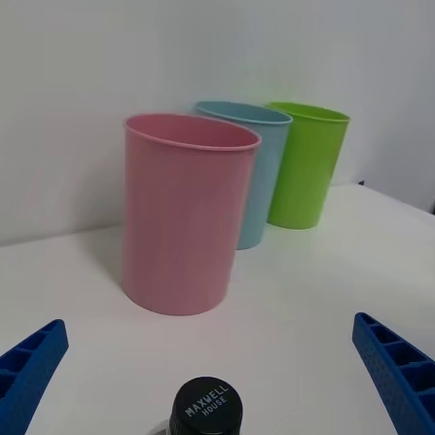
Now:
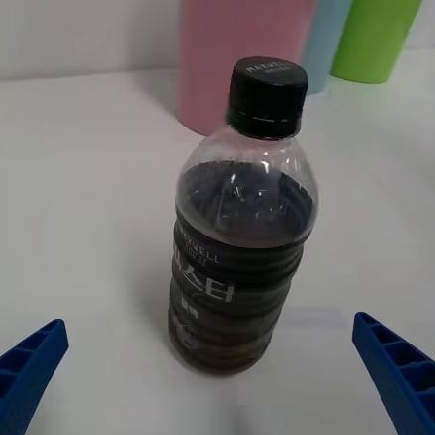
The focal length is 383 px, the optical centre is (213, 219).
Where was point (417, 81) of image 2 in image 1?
[343, 222]
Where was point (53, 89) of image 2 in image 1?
out of view
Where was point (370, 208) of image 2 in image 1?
[315, 386]
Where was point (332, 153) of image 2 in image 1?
[275, 318]
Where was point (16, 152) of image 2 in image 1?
out of view
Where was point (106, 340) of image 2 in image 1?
out of view
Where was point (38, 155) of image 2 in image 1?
out of view
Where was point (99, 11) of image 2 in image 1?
[47, 186]
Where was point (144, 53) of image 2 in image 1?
[91, 216]
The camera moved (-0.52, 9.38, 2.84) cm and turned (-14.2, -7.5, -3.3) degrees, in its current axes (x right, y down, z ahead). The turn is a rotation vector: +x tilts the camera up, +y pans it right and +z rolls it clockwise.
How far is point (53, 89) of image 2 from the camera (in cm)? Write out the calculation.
Match in image 1: out of view, so can't triangulate
Depth ≈ 54.3 cm
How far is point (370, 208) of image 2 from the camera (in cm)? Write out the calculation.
Match in image 1: (315, 386)
Lens distortion: small
Corrected for the turn = (315, 386) rotated by (14.2, 7.5, 3.3) degrees = (354, 293)
Shift in y = 293 - 208 = 85 px
Pixels from centre = 293 - 219 = 74 px
Depth = (focal length · move down - pixels from centre · move ahead) / shift = (383 · 9.38 - 74 · 2.84) / 85 = (3592.54 - 210.16) / 85 = 3382.38 / 85 = 39.8 cm
